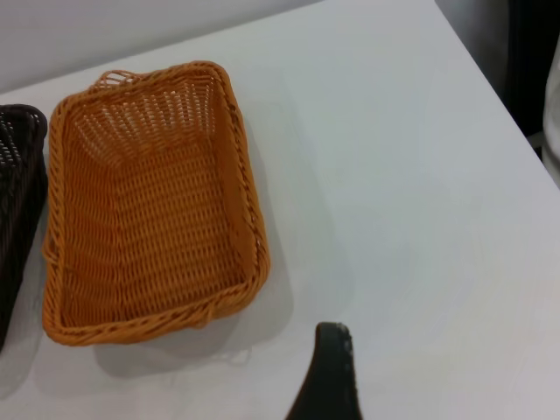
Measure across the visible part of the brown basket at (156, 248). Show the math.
Real size ≈ 19.6 cm
Edge pixels: (49, 215), (255, 192)
Size in pixels = sqrt((255 - 49)^2 + (215 - 192)^2) = 207 px
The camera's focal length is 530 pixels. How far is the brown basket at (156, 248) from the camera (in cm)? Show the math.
Depth = focal length * real size / size in pixels = 530 * 19.6 / 207 = 50.2 cm
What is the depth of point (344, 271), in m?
0.512
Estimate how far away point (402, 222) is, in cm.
53.1
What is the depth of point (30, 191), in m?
0.568
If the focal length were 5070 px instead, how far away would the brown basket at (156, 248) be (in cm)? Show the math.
Depth = focal length * real size / size in pixels = 5070 * 19.6 / 207 = 480.1 cm
